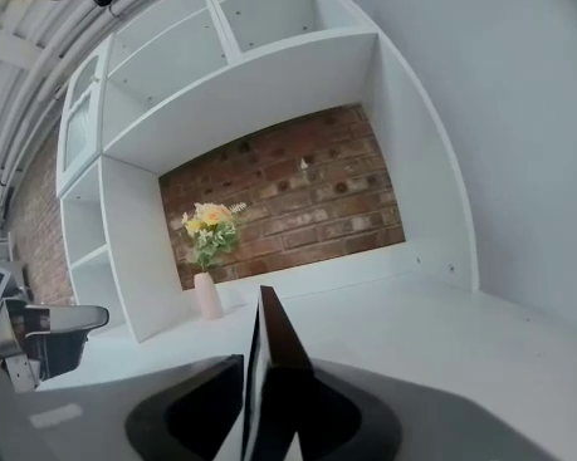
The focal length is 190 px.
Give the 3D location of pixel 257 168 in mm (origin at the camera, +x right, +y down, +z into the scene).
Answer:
(-99, -204, 612)

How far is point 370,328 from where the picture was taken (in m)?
0.245

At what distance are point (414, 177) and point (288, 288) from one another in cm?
39.9

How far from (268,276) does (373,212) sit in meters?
0.372

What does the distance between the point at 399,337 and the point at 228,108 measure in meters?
0.551

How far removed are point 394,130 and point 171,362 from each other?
638 mm

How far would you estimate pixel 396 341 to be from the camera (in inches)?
7.82

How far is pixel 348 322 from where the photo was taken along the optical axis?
28.0cm

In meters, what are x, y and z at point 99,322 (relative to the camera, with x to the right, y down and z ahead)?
(-0.228, 0.105, 0.145)

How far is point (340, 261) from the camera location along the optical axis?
48.5cm

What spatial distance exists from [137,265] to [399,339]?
1.838 feet

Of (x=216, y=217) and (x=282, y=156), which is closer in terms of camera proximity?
(x=216, y=217)

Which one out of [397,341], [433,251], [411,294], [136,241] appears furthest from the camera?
[136,241]

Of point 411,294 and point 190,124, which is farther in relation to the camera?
point 190,124

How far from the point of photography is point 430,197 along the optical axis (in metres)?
0.336

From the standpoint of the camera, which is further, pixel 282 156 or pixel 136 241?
pixel 282 156

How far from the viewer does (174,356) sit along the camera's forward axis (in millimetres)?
245

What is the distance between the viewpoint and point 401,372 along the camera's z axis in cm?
14.4

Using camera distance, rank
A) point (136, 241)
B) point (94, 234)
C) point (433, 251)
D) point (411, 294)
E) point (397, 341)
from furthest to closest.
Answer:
point (94, 234) > point (136, 241) > point (433, 251) > point (411, 294) > point (397, 341)

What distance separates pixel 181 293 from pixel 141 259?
0.180 meters

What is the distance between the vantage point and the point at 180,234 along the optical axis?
63.2cm

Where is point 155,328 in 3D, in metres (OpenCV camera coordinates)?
(-0.340, 0.246, 0.370)

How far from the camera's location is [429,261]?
37.9cm
